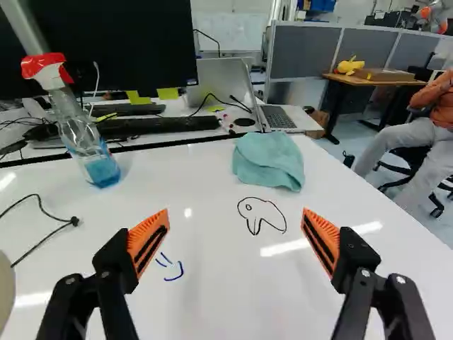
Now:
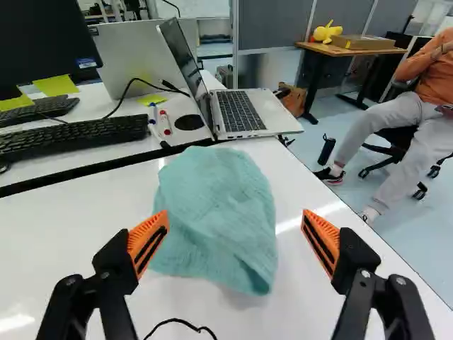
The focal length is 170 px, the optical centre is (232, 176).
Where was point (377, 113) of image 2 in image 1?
[392, 133]
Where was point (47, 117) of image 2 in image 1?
[149, 114]
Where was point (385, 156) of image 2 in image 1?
[402, 175]
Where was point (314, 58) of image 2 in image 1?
[337, 87]
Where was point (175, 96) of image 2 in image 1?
[231, 107]
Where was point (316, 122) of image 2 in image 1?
[337, 142]
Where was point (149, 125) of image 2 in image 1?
[219, 121]
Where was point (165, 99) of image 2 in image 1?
[224, 108]
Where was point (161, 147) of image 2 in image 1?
[228, 133]
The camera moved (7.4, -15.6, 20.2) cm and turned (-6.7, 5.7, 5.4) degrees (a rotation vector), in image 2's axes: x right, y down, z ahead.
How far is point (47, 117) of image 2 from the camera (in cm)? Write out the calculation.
In image 1: (149, 114)
Lens distortion: too large to triangulate
Estimated depth ≈ 49.2 cm
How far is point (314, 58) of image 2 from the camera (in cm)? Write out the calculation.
In image 1: (337, 87)
Lens distortion: small
With the camera's turn undone = (337, 87) rotated by (6.7, -5.7, -5.4) degrees = (312, 56)
Parallax in x = 312 − 314 = -2 px, too small to triangulate
Estimated depth ≈ 196.6 cm
